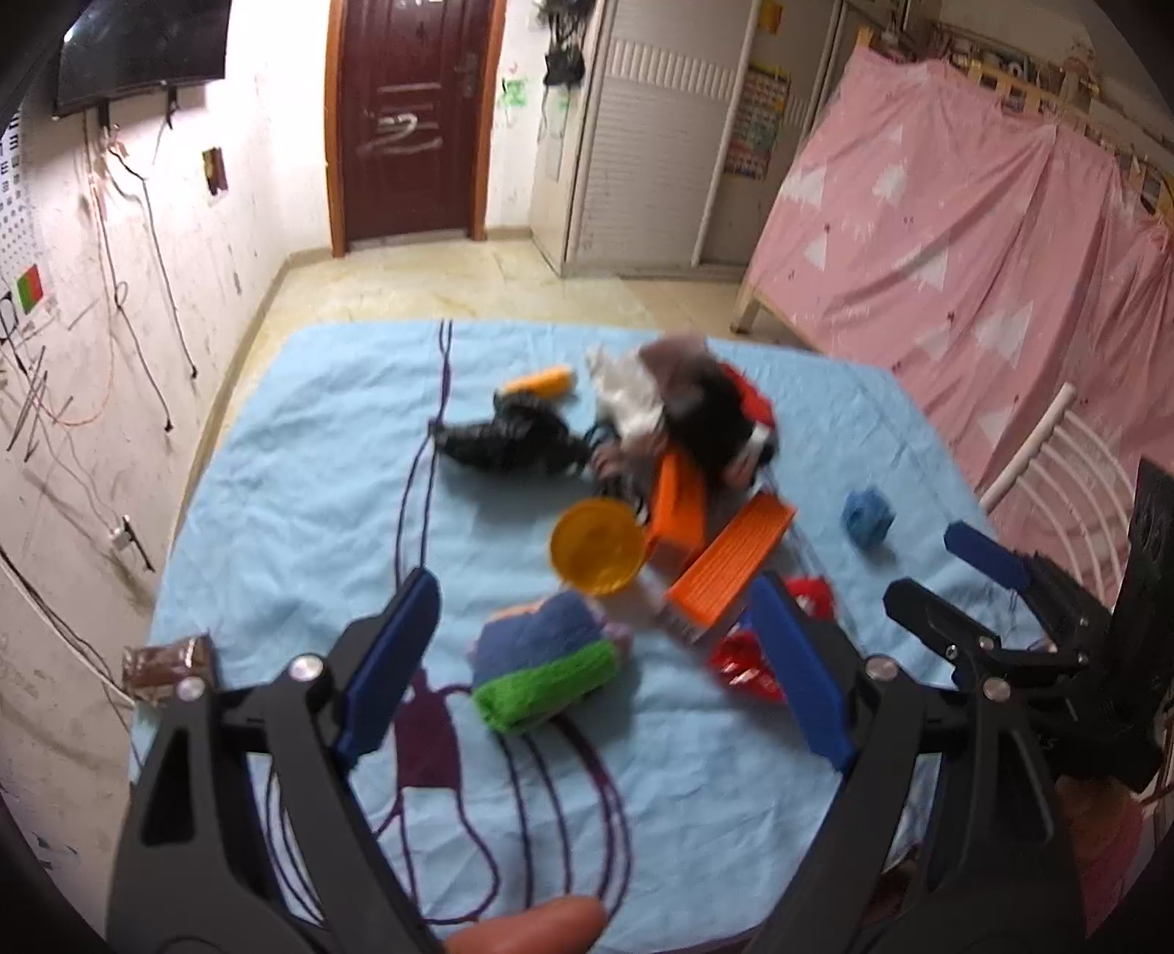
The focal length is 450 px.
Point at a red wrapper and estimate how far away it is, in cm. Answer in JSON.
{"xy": [749, 657], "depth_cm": 16.8}
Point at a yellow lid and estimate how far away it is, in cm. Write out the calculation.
Pixel: (596, 547)
Endpoints: (555, 524), (642, 567)
Apparent size = √((642 - 555)² + (567 - 524)²) = 97 px
Physical size ≈ 4.2 cm
Distance = focal length · physical size / apparent size = 450 · 4.2 / 97 = 19.5 cm
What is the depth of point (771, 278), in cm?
170.5
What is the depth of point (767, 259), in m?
1.70
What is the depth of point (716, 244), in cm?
229.0
